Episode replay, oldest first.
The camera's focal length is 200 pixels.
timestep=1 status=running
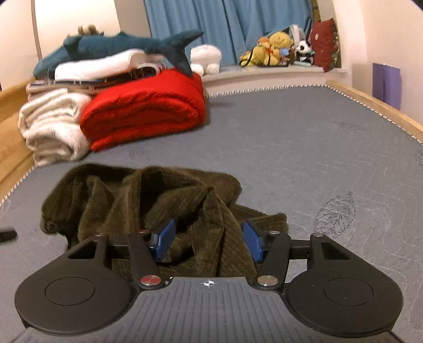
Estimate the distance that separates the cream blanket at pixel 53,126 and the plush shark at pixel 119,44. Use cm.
56.5 cm
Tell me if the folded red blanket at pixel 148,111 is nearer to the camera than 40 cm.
nope
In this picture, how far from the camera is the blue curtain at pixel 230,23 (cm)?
145.4 cm
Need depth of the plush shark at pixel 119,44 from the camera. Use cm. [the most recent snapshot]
79.7 cm
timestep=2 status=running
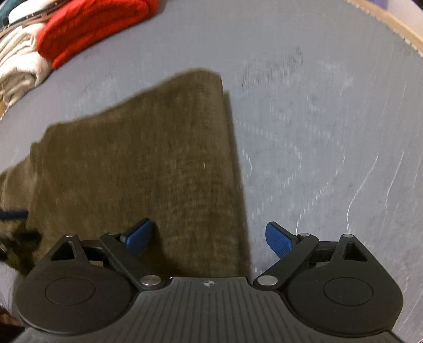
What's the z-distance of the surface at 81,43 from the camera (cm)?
59.0 cm
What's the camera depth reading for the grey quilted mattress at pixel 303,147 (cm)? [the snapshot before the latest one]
54.3 cm
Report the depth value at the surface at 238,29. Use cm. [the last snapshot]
35.3 cm
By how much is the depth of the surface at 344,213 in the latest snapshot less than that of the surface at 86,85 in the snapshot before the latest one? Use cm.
64.8 cm
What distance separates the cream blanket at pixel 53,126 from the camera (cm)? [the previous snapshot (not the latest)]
78.8 cm
